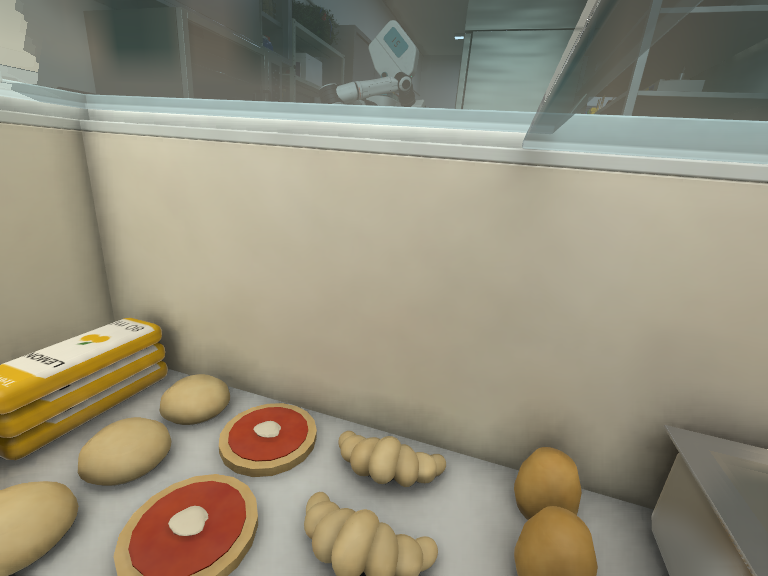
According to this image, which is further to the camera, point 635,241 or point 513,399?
point 513,399

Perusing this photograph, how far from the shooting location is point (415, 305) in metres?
0.367

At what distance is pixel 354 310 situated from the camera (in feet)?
1.280

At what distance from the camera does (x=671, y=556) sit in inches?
11.10

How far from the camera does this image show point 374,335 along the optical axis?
0.391 meters

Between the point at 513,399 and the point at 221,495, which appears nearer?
the point at 221,495

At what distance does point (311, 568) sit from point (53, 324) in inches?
16.48

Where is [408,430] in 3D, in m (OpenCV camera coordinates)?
(0.028, 0.161, 0.413)

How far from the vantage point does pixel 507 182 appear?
30.9 centimetres

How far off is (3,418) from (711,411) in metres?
0.618

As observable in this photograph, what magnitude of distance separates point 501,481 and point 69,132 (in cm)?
61.3

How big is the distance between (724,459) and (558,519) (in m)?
0.138

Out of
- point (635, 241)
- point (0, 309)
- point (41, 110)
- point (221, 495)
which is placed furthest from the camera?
point (41, 110)

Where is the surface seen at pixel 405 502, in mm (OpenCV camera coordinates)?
(20, 197, 336)

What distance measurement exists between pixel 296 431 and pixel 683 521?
34.2 centimetres

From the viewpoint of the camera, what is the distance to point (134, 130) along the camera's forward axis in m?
0.410

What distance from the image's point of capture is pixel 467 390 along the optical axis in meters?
0.376

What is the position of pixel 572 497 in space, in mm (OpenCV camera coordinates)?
(159, 176, 308)

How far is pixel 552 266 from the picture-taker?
31.7 cm

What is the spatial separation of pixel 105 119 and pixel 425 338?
1.607 ft

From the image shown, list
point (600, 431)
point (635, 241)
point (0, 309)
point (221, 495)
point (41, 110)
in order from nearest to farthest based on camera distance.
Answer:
1. point (635, 241)
2. point (221, 495)
3. point (600, 431)
4. point (0, 309)
5. point (41, 110)

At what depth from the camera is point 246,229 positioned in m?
0.403
